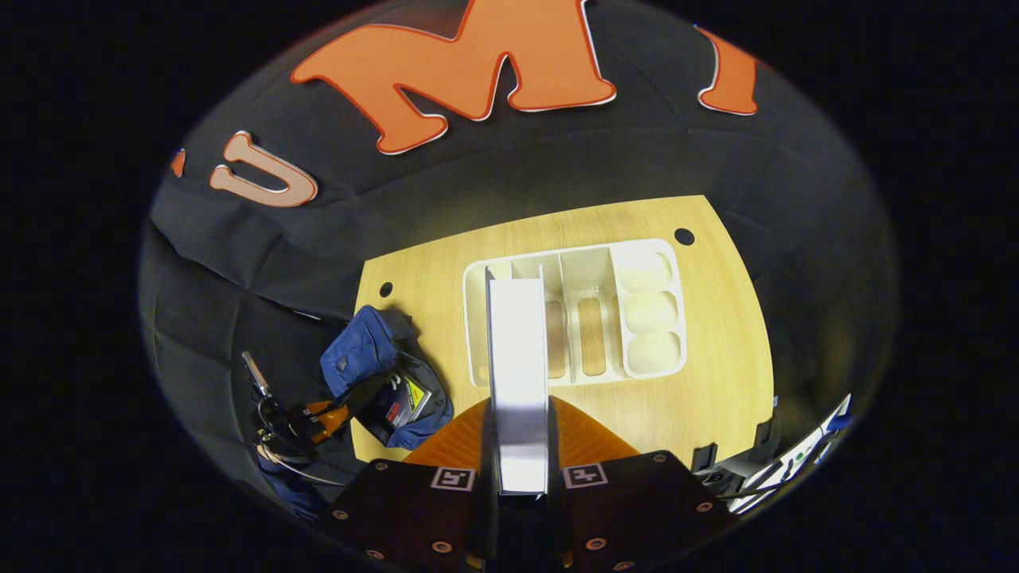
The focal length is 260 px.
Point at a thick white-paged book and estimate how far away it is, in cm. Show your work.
Position in the image: (518, 351)
Opposite edges: (490, 383), (547, 381)
Apparent span = √((547 - 490)² + (383 - 381)²) = 57 px
True span ≈ 3.0 cm
Depth = focal length · true span / apparent span = 260 · 3.0 / 57 = 13.7 cm
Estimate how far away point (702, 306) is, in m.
0.453
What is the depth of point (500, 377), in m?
0.128
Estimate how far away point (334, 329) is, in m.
0.949
